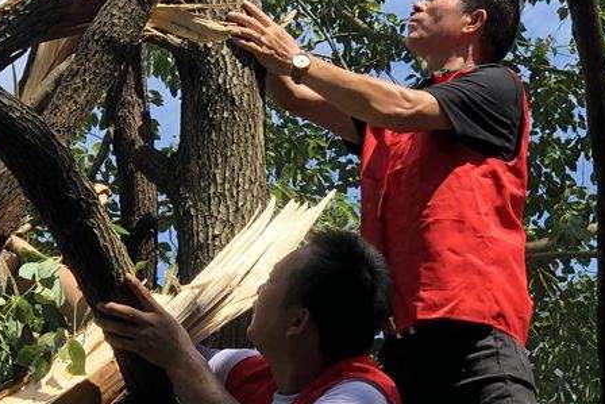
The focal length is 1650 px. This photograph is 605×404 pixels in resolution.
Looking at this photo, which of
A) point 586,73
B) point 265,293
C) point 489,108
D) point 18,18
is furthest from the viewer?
point 18,18

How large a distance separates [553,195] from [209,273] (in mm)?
6630

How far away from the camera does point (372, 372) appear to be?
3.00 m

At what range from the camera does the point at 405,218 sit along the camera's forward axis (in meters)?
3.67

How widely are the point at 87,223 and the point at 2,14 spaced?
216cm

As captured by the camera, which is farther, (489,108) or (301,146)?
(301,146)

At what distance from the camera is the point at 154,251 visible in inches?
209

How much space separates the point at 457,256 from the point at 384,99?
1.23 feet

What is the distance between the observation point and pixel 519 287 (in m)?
3.66

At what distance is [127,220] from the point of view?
539cm

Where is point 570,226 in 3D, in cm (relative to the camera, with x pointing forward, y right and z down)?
(904, 147, 13)

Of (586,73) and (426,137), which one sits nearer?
(586,73)

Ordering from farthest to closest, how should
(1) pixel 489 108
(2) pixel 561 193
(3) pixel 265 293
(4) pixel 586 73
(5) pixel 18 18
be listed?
1. (2) pixel 561 193
2. (5) pixel 18 18
3. (1) pixel 489 108
4. (3) pixel 265 293
5. (4) pixel 586 73

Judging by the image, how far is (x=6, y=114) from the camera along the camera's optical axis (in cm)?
279

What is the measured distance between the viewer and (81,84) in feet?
13.7

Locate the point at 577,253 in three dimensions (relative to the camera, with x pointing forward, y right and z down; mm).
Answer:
(8612, 1431, 267)

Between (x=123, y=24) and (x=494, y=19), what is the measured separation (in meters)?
0.93

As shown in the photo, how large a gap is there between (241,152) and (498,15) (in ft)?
3.18

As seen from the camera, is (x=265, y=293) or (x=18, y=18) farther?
(x=18, y=18)

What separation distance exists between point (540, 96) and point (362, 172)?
7.00 metres

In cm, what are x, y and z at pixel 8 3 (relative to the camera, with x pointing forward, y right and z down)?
(484, -86, -58)

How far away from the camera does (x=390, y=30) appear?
1105 cm

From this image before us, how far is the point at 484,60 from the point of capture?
4.04 m
